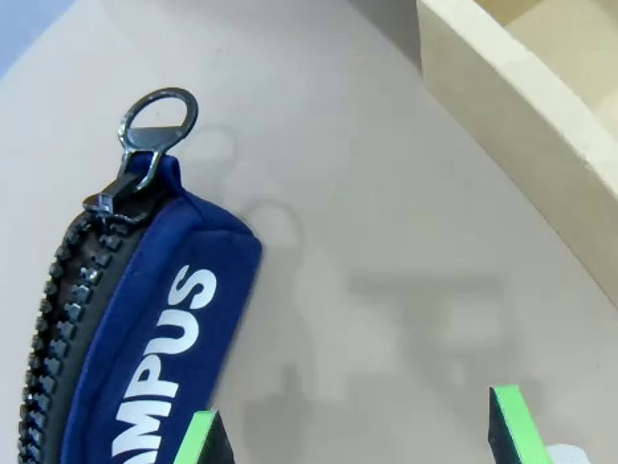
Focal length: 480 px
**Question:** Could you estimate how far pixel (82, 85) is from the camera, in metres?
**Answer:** It's 0.327 metres away.

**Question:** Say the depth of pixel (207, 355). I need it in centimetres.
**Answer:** Pixel (207, 355) sits about 24.2 centimetres away.

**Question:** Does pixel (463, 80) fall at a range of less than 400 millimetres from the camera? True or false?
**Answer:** True

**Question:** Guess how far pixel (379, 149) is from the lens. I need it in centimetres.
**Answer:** About 26.4 centimetres.

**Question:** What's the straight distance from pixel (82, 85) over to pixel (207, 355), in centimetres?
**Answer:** Roughly 22.8 centimetres.

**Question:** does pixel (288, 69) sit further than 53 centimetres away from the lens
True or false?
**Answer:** False

